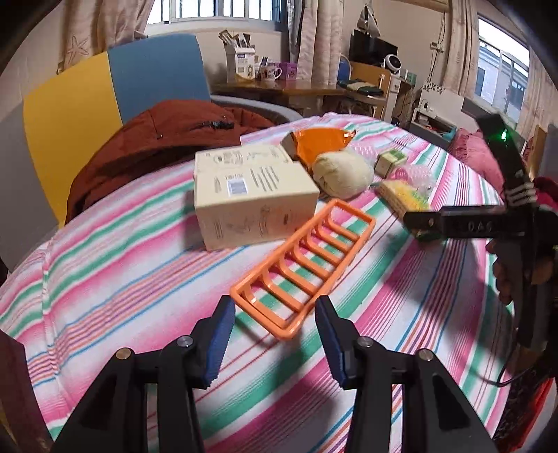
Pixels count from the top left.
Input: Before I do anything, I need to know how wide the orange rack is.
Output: About 5.1 centimeters
